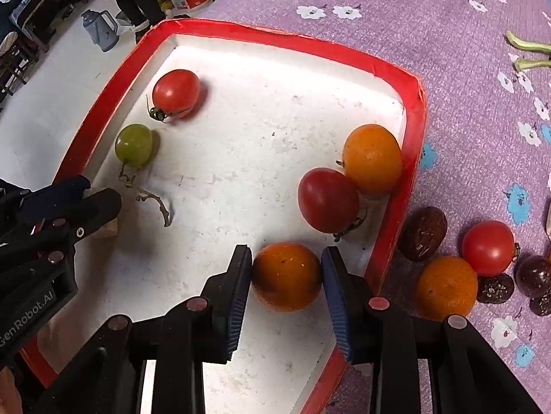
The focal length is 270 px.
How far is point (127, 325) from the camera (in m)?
0.064
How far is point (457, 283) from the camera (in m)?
0.101
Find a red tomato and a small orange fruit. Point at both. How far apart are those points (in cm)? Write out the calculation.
Red tomato: at (328, 198), depth ~ 12.1 cm
Small orange fruit: at (372, 156), depth ~ 12.3 cm
Gap across the image ~ 2.9 cm
Depth gap = 12.3 - 12.1 = 0.2 cm
Total distance = sqrt(gap across the image**2 + depth gap**2) = sqrt(2.9**2 + 0.2**2) = 2.9 cm
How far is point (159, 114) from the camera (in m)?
0.153
